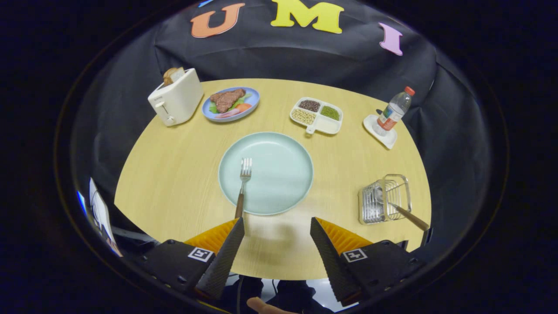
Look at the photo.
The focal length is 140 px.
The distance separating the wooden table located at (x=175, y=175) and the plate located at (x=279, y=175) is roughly 28.3 cm.
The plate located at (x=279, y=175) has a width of 20.9 cm.
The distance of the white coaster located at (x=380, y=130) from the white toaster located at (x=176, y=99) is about 65.7 cm.
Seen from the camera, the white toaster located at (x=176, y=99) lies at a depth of 27.8 cm.
